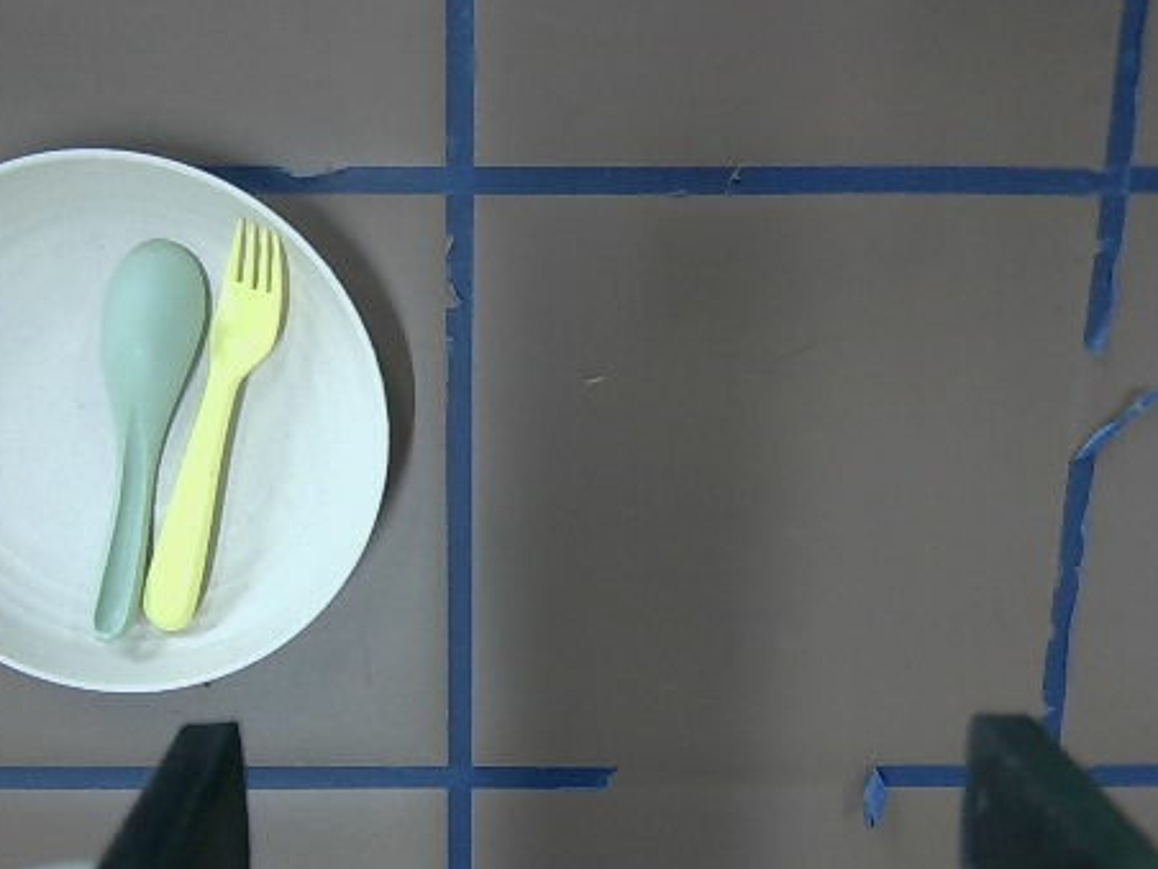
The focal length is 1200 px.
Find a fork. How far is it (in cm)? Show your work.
Location: (219, 465)
Edges: (165, 631), (271, 233)
Size in the image = sqrt((271 - 165)**2 + (631 - 233)**2) = 412 px
Actual size ~ 15.5 cm
Distance = focal length * actual size / size in the image = 1200 * 15.5 / 412 = 45.1 cm
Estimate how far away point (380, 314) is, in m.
0.445
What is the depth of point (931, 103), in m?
0.427
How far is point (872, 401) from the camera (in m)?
0.452
